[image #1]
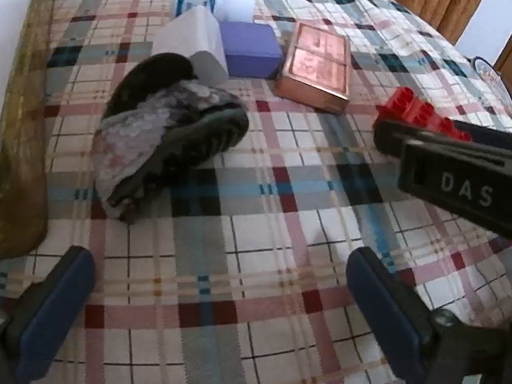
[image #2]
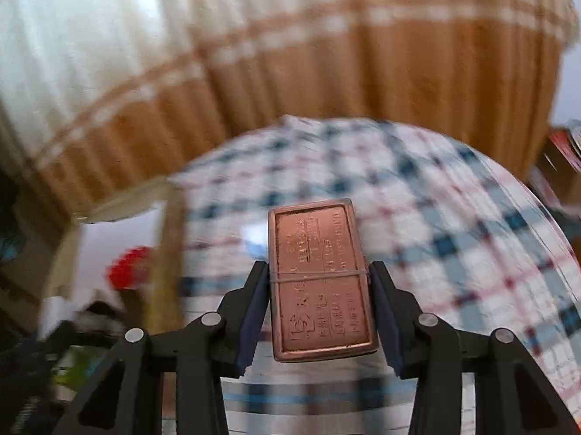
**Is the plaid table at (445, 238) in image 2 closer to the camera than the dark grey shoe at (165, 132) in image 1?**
No.

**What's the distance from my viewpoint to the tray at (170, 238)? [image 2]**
251 mm.

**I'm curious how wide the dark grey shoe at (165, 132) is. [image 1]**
44 mm.

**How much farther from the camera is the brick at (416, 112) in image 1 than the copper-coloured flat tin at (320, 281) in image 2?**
52 mm.

